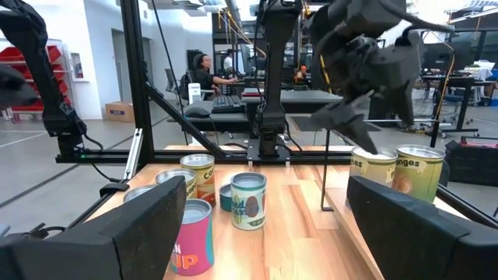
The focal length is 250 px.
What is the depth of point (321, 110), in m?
0.357
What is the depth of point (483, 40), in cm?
399.1
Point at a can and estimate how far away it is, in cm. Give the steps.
Position in the image: (247, 183)
Endpoints: (248, 173), (248, 229)
Apparent span = 229 - 173 = 56 px
Physical span: about 9.8 cm
Depth = focal length * physical span / apparent span = 250 * 9.8 / 56 = 43.8 cm
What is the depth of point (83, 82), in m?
4.725
